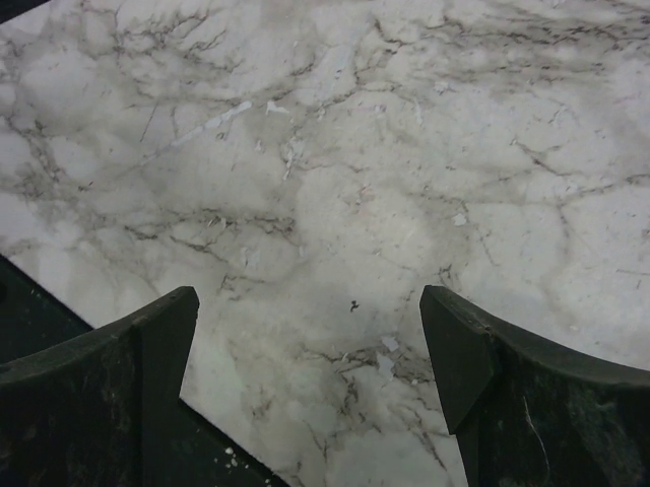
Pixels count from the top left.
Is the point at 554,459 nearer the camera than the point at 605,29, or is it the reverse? the point at 554,459
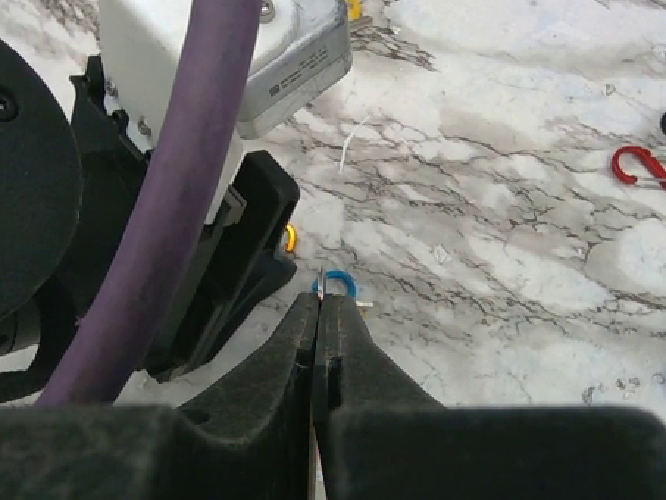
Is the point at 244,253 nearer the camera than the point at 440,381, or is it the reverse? the point at 244,253
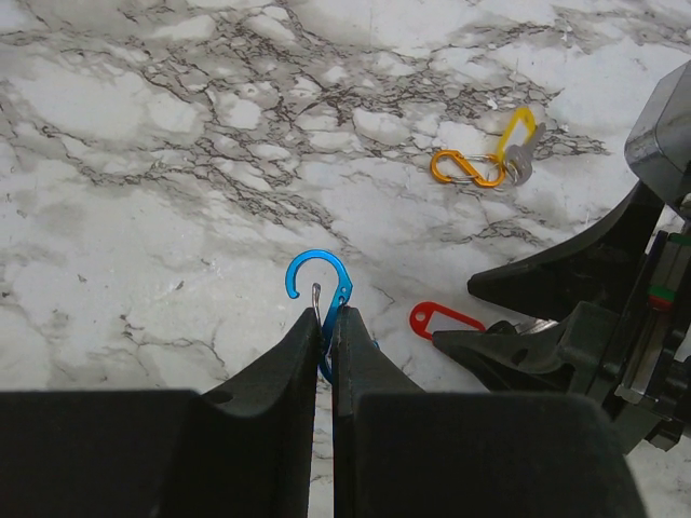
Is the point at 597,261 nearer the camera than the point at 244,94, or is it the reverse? the point at 597,261
